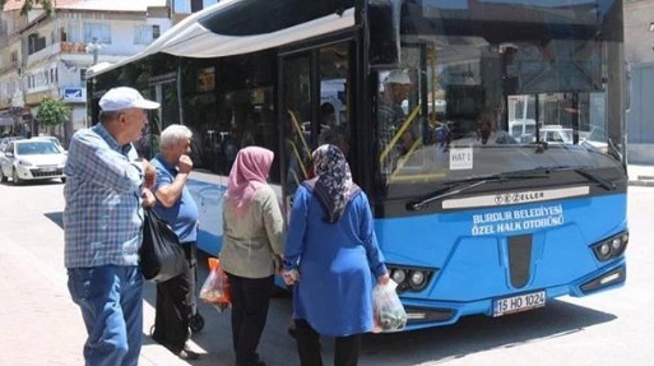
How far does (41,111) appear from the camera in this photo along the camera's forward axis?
62193mm

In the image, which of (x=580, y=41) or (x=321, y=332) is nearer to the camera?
(x=321, y=332)

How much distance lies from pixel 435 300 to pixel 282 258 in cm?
116

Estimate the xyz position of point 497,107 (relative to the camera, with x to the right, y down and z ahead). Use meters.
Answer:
(1.29, -0.57, 6.05)

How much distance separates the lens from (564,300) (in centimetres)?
774

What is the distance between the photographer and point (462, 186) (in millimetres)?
5799

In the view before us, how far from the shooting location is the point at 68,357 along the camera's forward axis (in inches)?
220

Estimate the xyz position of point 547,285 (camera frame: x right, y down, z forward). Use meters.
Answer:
(1.71, 0.79, 6.21)

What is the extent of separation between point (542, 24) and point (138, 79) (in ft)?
21.0

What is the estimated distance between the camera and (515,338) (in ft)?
21.3

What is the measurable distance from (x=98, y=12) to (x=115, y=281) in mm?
67326

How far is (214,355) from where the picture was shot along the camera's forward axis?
6.36 m

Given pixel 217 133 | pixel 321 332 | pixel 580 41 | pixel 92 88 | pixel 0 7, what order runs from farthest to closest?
pixel 0 7 > pixel 92 88 > pixel 217 133 > pixel 580 41 > pixel 321 332

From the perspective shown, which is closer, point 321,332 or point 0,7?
point 321,332

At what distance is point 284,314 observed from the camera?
25.2ft

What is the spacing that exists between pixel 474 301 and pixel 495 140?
121 centimetres

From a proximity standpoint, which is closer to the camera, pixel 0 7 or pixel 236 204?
pixel 236 204

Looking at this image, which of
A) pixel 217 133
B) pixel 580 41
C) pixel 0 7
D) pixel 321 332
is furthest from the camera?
pixel 0 7

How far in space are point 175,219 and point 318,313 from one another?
1.70 m

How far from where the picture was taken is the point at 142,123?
3921 mm

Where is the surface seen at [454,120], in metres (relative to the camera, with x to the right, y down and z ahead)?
(0.93, -0.46, 5.82)

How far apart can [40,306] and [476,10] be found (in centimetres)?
454

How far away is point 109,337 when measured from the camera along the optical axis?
3.69 meters
